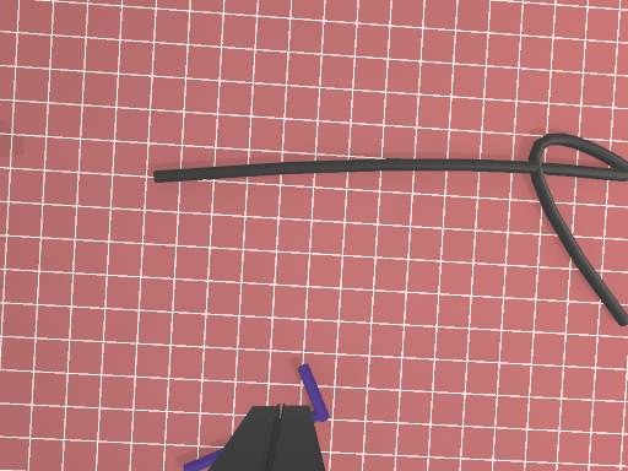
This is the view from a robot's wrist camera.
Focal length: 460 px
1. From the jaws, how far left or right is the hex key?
I'd say 1.1 cm right.
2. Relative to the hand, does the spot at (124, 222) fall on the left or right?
Left, that's it.
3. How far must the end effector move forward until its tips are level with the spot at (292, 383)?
It's 11.8 cm.
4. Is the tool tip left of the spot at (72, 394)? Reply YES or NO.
NO
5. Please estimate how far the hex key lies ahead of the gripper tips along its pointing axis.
That'd be 11.3 cm.
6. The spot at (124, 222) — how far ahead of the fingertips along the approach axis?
About 11.8 cm along the axis.
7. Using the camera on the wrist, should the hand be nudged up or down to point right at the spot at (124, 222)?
Go up.
